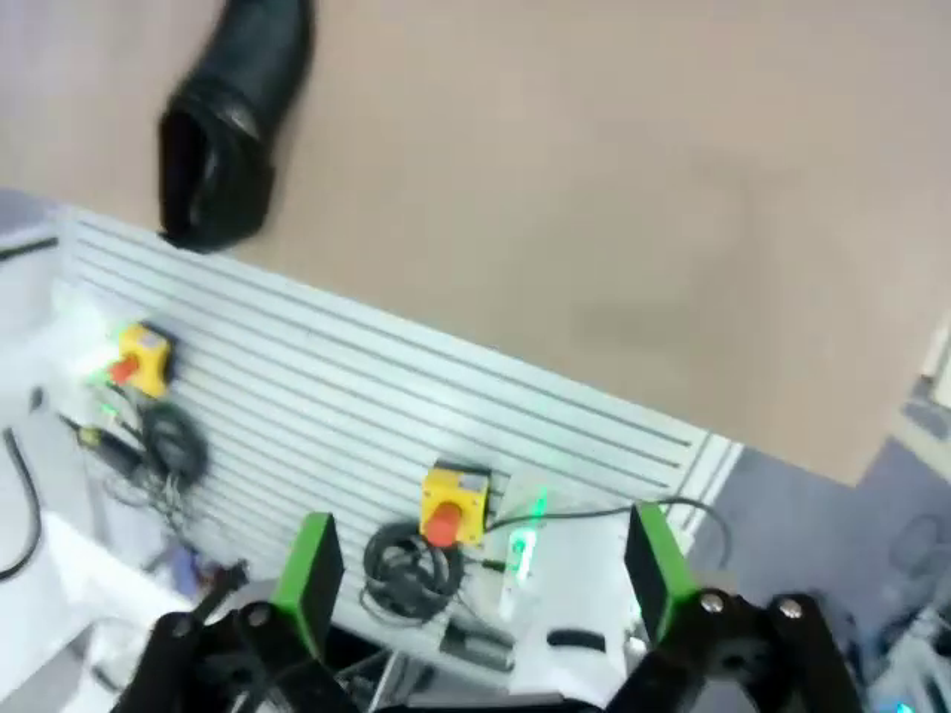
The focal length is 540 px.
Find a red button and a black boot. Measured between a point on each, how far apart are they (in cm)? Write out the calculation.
Red button: pixel (443, 523), depth ≈ 58.1 cm
Black boot: pixel (223, 118), depth ≈ 34.1 cm
Difference across the image ≈ 38.8 cm
Depth difference = 58.1 - 34.1 = 24.0 cm
Total distance = √(difference across the image² + depth difference²) = √(38.8² + 24.0²) = 45.6 cm
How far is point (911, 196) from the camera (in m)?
0.31
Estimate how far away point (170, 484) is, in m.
0.78
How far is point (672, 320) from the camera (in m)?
0.41
